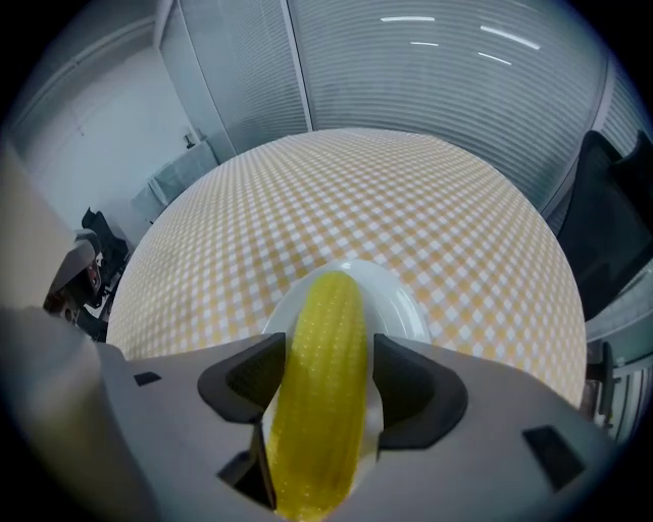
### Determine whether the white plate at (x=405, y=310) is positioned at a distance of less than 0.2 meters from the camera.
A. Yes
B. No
A

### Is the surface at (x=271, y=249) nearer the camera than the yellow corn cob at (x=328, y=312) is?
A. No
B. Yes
A

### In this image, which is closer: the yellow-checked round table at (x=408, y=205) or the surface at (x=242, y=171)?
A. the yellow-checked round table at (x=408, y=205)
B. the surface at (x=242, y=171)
A

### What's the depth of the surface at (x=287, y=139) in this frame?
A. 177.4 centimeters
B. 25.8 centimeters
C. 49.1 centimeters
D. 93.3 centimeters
C

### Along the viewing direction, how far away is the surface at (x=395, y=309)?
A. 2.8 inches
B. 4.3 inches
B

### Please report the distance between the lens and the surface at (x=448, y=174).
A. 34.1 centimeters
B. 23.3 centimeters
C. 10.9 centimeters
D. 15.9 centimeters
B

